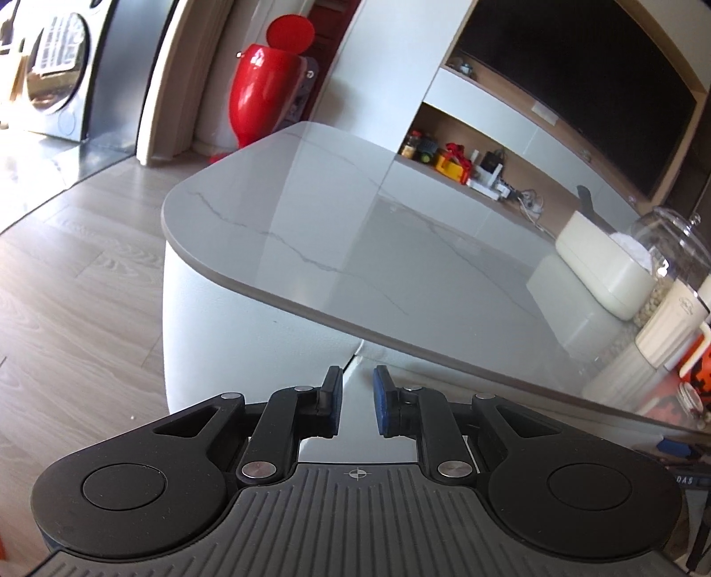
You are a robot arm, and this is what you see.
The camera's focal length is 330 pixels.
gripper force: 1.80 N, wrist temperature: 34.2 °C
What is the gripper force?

The gripper force is 1.80 N.

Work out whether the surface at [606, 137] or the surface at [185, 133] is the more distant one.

The surface at [606, 137].

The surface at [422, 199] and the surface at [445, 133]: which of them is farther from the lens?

The surface at [445, 133].

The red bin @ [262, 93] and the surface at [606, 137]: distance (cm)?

Roughly 182.1 cm.

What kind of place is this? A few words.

Inside a home, by a counter

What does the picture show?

A black two-fingered gripper faces the edge of a glossy, veined countertop in a home, with a red bin, white containers and a large dark screen beyond it.

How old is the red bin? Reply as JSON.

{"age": null, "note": "can't tell from the photo"}

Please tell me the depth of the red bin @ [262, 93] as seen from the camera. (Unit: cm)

Roughly 99.3 cm.

